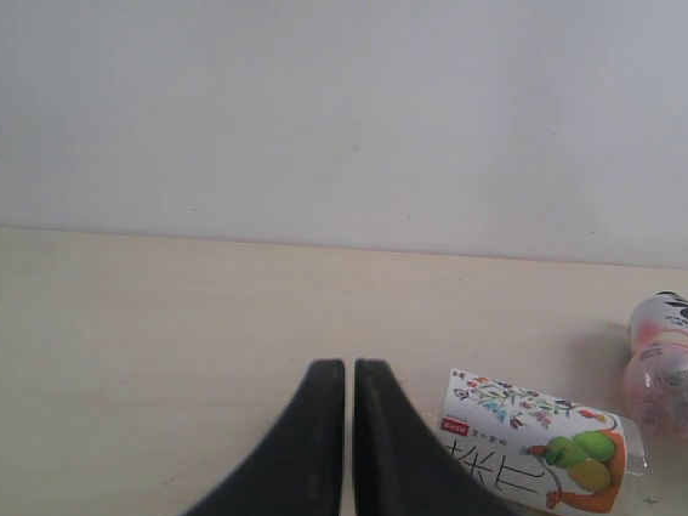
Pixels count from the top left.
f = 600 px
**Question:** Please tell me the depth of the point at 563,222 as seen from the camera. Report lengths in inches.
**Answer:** ~28.5 inches

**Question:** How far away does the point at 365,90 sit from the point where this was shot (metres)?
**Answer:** ~0.617 metres

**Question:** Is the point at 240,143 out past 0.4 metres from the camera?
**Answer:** yes

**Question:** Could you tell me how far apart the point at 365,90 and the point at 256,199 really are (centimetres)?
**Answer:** ~17.0 centimetres

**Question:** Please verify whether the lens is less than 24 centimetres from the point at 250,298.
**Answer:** no

